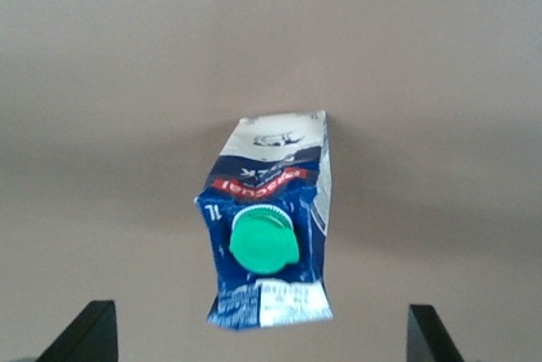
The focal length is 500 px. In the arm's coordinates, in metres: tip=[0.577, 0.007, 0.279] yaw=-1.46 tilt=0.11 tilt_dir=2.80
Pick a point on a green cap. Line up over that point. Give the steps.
Green cap: at (263, 246)
Going straight down, the gripper lands at: (283, 223)
Error right in the image ~ -0.009 m
Error up in the image ~ -0.012 m
Image right, in the arm's axes = (cos(yaw), sin(yaw)) = (cos(-1.46), sin(-1.46)) = (0.111, -0.994)
Image up, in the arm's axes = (-sin(yaw), cos(yaw)) = (0.994, 0.111)
Move = error right * image right + error up * image up = -0.009 * (0.111, -0.994) + (-0.012) * (0.994, 0.111) = (-0.013, 0.008) m
Target = tip + move = (0.577, 0.007) + (-0.013, 0.008) = (0.564, 0.015) m
Length of the move = sqrt((-0.013)**2 + 0.008**2) = 0.015 m
Lined up before moving (within 0.02 m)? 0.015 < 0.02, so yes
